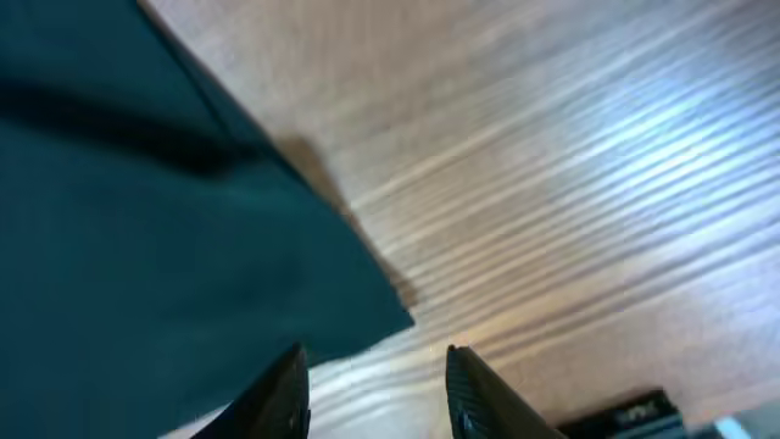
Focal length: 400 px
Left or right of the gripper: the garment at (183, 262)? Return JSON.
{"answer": "left"}
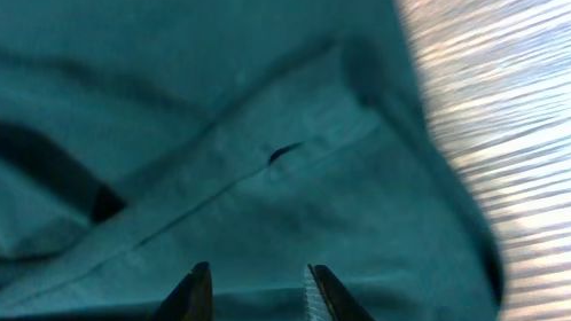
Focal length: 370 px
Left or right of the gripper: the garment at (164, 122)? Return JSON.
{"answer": "left"}
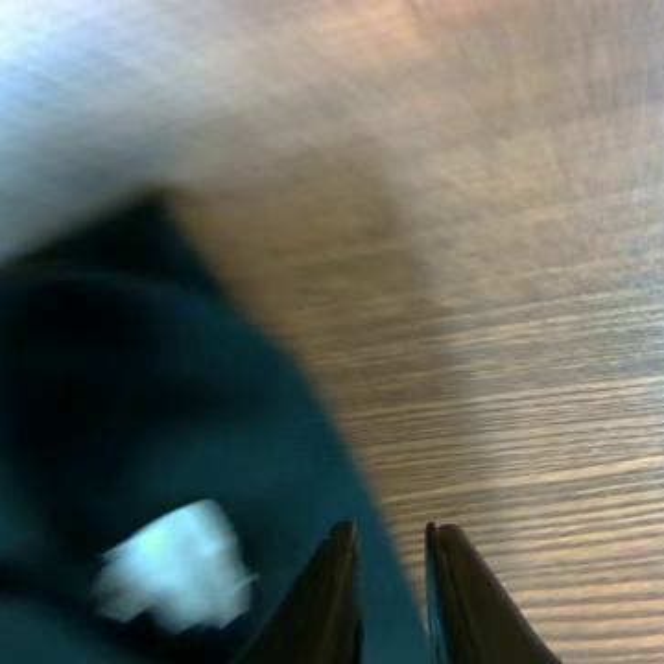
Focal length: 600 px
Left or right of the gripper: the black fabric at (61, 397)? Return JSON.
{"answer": "left"}
